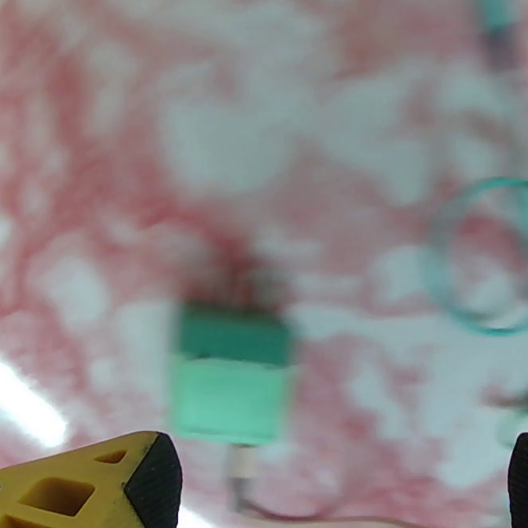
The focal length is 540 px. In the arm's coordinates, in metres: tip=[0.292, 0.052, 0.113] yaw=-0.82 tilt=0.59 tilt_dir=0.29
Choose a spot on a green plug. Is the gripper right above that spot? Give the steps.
Green plug: pixel (233, 376)
Spot straight below the gripper: (241, 350)
Error right in the picture ≈ -0.004 m
Error up in the picture ≈ -0.009 m
Picture right, in the arm's axes = (cos(yaw), sin(yaw)) = (cos(-0.82), sin(-0.82)) = (0.682, -0.731)
Picture up, in the arm's axes = (-sin(yaw), cos(yaw)) = (0.731, 0.682)
Move = error right * picture right + error up * picture up = -0.004 * (0.682, -0.731) + (-0.009) * (0.731, 0.682) = (-0.009, -0.003) m
Target = tip + move = (0.292, 0.052) + (-0.009, -0.003) = (0.283, 0.049) m
Length of the move = sqrt((-0.009)^2 + (-0.003)^2) = 0.009 m
Lined up (within 0.02 m)? 0.009 < 0.02, so yes
